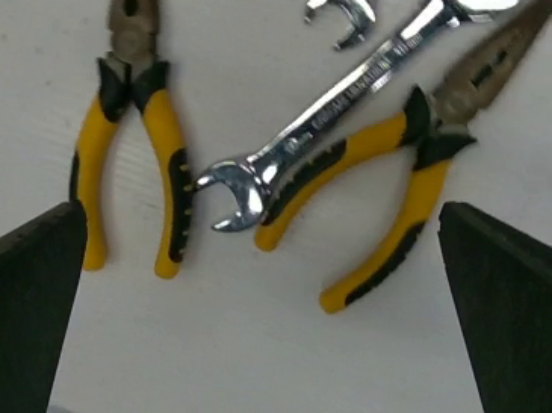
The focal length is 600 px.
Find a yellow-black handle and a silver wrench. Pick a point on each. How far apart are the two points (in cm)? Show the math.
Yellow-black handle: pixel (384, 138), depth ≈ 24.3 cm
Silver wrench: pixel (454, 2), depth ≈ 24.2 cm
Offset in the image plane ≈ 6.2 cm
Depth offset = 24.3 - 24.2 = 0.1 cm
Straight-line distance = √(offset in the image plane² + depth offset²) = √(6.2² + 0.1²) = 6.2 cm
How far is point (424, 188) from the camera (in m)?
0.243
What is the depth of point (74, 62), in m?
0.271
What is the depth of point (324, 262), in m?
0.265
